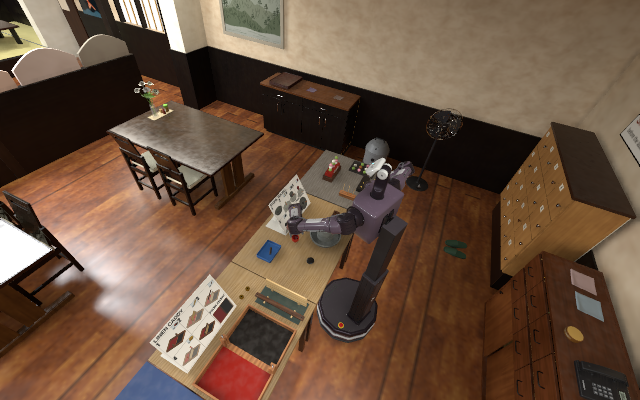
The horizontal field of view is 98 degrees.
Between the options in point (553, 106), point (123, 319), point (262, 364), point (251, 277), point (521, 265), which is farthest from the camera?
point (553, 106)

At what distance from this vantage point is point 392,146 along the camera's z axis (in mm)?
4367

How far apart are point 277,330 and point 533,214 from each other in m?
2.474

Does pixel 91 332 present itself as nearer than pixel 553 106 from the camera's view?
Yes

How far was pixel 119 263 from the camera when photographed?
280.0cm

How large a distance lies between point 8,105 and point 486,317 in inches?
219.27

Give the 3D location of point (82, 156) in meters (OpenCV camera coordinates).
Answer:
(-3.305, -0.605, 3.891)

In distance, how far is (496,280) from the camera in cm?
288.7

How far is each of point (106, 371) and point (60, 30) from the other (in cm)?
711.7

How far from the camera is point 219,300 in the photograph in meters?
1.670

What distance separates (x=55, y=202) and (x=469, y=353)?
4690 mm

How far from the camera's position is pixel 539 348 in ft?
5.716

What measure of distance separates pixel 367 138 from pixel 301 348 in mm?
3224

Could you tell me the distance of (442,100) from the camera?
3673mm

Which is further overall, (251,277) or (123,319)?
(123,319)

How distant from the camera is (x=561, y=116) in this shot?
3228 millimetres

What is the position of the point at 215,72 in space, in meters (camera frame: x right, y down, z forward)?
(-1.861, -2.271, 4.981)

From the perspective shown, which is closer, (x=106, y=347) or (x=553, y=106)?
(x=106, y=347)

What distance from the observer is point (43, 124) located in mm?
3521

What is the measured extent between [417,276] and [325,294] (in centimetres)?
111.9

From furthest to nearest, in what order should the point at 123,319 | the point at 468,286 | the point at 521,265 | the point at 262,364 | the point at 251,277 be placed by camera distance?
1. the point at 468,286
2. the point at 521,265
3. the point at 123,319
4. the point at 251,277
5. the point at 262,364

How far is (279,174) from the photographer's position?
3.983 meters

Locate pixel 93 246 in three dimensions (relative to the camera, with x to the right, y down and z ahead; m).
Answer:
(-2.357, 0.484, 2.910)
